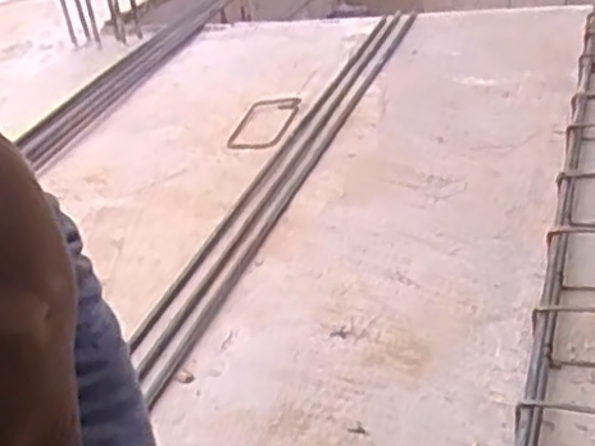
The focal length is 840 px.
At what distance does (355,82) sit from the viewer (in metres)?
1.466

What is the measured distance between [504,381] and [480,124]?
0.567 meters

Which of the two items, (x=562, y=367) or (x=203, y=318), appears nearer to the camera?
(x=562, y=367)

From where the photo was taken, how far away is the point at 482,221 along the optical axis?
0.986 meters

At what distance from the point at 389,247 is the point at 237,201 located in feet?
0.849

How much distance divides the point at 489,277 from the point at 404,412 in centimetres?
22.7

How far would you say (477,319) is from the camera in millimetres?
824

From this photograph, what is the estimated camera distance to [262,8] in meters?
2.806

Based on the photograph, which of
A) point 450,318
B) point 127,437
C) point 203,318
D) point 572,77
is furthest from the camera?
point 572,77

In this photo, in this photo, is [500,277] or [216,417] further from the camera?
[500,277]

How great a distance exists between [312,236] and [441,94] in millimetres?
483

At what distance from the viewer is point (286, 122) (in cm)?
136.8

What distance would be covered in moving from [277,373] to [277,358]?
0.99 inches

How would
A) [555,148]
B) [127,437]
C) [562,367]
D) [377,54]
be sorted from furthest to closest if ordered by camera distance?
[377,54] → [555,148] → [562,367] → [127,437]

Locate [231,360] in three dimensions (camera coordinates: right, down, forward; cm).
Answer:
(-6.5, 13.7, 84.0)

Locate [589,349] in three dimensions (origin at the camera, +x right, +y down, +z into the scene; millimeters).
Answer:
(272, 118, 755)

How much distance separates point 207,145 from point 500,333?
0.668 metres

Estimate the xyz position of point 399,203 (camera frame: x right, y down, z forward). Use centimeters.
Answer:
(13.3, -2.6, 108.2)

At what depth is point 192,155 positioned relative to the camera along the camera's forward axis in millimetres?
1298

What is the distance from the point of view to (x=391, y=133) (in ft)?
4.151

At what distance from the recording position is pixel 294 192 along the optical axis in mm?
1143

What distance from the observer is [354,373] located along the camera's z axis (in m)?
0.778
